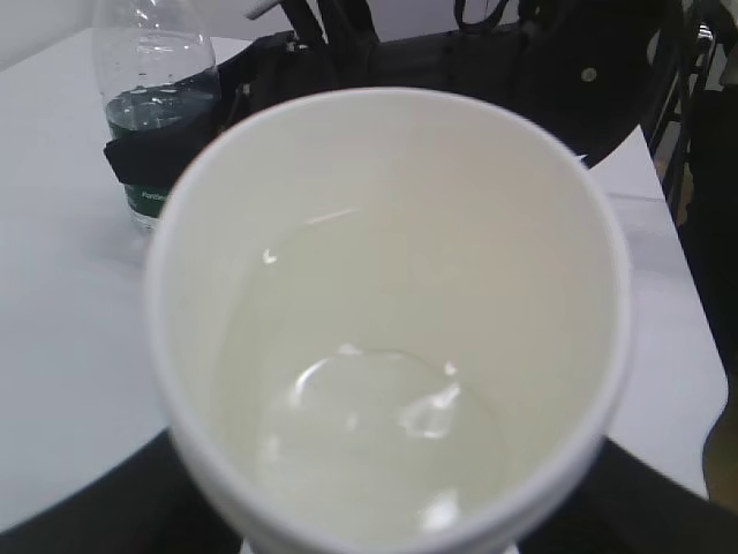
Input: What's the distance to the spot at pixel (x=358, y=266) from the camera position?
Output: About 4.9 inches from the camera.
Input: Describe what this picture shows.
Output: A white cup holding a clear liquid is seen up close from above, with a clear bottle and some black equipment behind it on a white surface.
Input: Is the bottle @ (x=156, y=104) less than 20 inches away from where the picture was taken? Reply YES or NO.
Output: YES
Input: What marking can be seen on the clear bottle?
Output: It has a green label with small pale lettering on it.
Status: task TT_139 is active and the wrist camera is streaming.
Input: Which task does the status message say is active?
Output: The active task is TT_139.
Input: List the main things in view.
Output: White cup, clear liquid, bottle, black equipment, white surface
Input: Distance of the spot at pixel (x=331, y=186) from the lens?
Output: About 4.4 inches from the camera.
